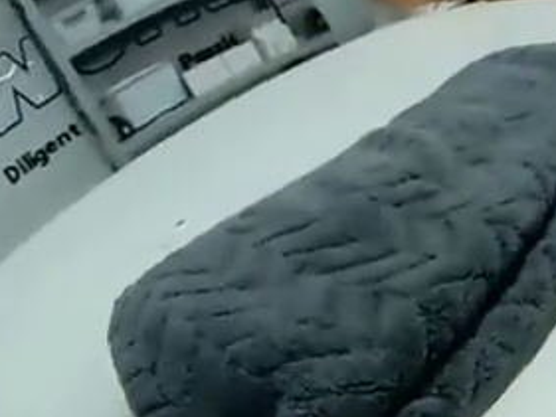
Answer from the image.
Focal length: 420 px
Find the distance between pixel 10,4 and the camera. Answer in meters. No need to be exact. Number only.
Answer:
1.98
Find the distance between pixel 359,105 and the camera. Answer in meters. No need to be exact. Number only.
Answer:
0.49
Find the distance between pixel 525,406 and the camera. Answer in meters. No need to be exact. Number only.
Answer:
0.11
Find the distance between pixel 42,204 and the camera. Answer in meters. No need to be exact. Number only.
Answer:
2.25
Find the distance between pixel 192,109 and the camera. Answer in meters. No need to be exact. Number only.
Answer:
2.13
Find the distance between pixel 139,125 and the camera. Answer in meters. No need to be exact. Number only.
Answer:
2.15
